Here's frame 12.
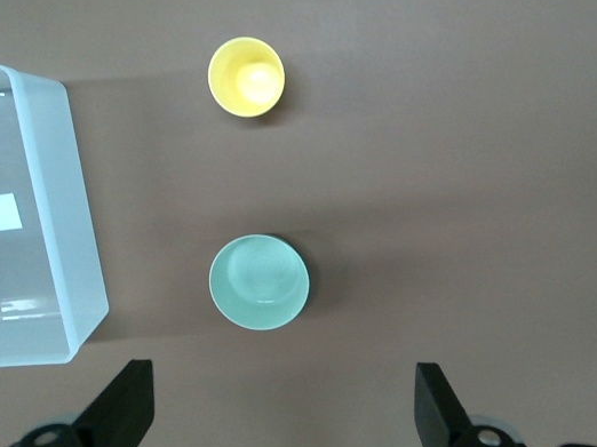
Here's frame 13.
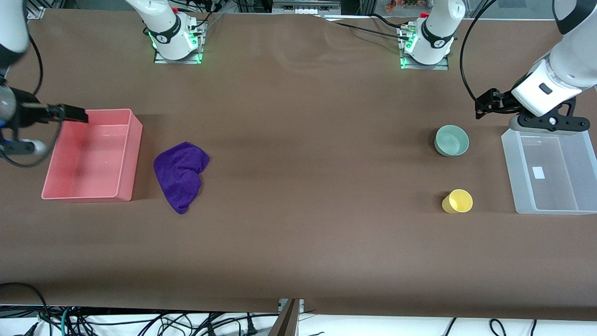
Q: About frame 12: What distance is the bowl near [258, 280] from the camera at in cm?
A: About 58.2 cm
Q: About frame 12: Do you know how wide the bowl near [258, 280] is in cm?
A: About 12.5 cm
